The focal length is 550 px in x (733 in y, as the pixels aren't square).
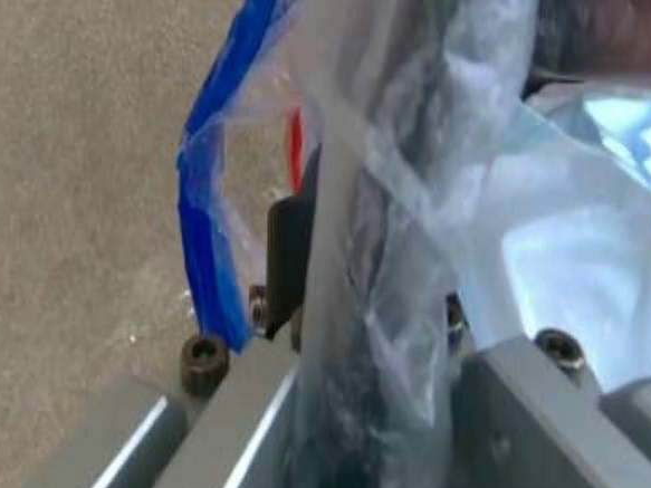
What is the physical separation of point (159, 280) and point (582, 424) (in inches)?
15.47

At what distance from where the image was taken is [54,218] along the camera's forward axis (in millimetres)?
390

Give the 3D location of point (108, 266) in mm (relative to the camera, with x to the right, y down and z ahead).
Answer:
(-167, 13, 410)

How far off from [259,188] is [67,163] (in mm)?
155

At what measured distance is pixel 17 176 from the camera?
37.7 centimetres

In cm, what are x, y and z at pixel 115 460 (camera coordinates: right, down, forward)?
(-2.9, 2.2, 7.5)

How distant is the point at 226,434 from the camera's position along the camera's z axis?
0.078m

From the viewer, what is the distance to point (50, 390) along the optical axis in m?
0.400

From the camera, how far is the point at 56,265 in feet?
1.288

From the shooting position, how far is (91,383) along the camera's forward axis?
1.359ft

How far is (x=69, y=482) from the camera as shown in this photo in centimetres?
7.1

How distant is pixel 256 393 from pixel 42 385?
37.5 cm

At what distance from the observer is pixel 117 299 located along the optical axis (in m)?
0.416

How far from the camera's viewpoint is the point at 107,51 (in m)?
0.397

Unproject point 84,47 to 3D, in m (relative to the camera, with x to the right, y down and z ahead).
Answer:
(-0.182, -0.111, 0.390)
